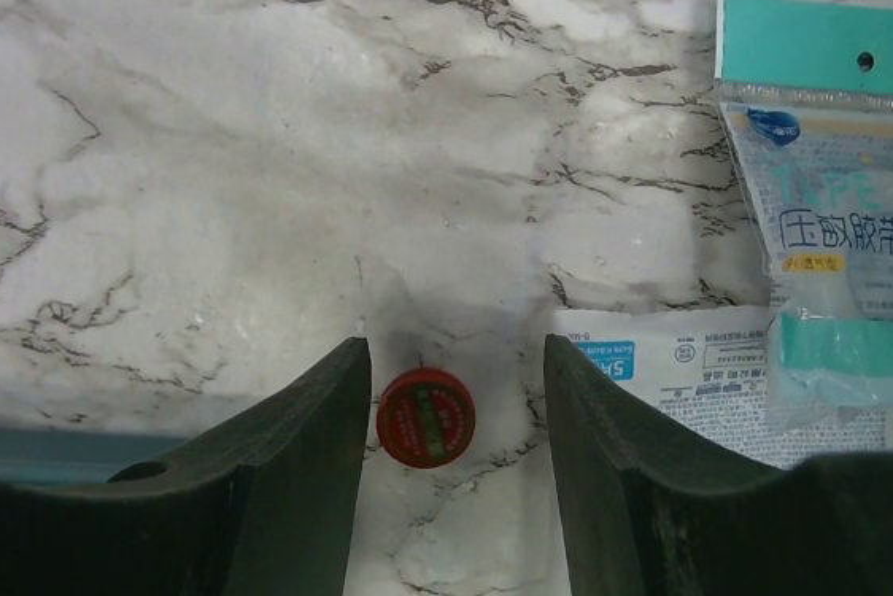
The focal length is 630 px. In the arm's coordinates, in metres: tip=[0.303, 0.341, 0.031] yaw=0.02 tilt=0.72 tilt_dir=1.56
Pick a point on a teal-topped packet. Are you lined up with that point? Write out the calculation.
Teal-topped packet: pixel (852, 115)
Going straight down, the gripper lands at: (456, 336)
Gap right in the picture ≈ 0.100 m
Gap up in the picture ≈ 0.056 m
Picture right, in the arm's axes = (cos(yaw), sin(yaw)) = (cos(0.02), sin(0.02)) = (1.000, 0.020)
Picture up, in the arm's axes = (-sin(yaw), cos(yaw)) = (-0.020, 1.000)
Move = gap right * picture right + gap up * picture up = 0.100 * (1.000, 0.020) + 0.056 * (-0.020, 1.000) = (0.099, 0.058) m
Goal = tip + move = (0.303, 0.341) + (0.099, 0.058) = (0.402, 0.399) m
Distance to move = sqrt(0.099^2 + 0.058^2) = 0.115 m
Lined up (within 0.02 m)? 0.115 >= 0.02, so no
